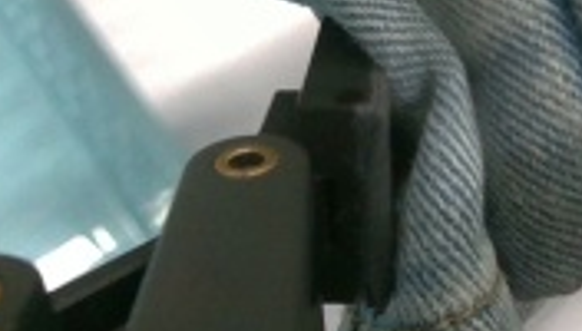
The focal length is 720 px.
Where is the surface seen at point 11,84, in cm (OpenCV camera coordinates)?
(-9.0, -2.7, 26.0)

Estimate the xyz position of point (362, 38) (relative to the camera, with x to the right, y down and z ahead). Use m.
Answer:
(0.009, -0.016, 0.087)

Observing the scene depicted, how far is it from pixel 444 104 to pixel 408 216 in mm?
14

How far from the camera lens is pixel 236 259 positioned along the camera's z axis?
67 mm

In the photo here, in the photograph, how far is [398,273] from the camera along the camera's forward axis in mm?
87

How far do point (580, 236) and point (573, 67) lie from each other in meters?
0.024

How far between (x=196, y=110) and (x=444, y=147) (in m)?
0.192

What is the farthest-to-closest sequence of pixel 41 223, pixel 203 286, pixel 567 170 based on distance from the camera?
1. pixel 41 223
2. pixel 567 170
3. pixel 203 286

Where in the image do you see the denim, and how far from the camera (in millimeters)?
(517, 57), 80 millimeters

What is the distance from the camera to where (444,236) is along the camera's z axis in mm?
83

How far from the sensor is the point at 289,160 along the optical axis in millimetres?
80

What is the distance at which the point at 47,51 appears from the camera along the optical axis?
0.219 m

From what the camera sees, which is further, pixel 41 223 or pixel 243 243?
pixel 41 223

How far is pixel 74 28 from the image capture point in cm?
18.2

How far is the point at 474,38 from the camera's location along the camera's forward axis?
82 millimetres

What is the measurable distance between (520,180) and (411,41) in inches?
0.88

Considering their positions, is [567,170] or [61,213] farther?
[61,213]

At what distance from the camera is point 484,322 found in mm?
85
